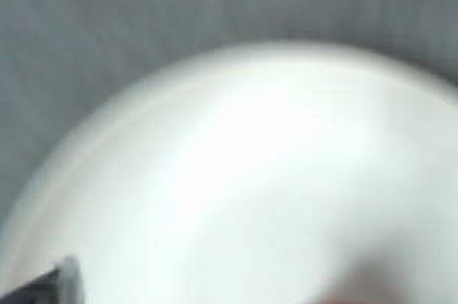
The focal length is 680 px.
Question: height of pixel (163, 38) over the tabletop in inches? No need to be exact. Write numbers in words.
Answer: zero inches

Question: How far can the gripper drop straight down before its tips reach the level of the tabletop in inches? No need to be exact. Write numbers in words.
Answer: four inches

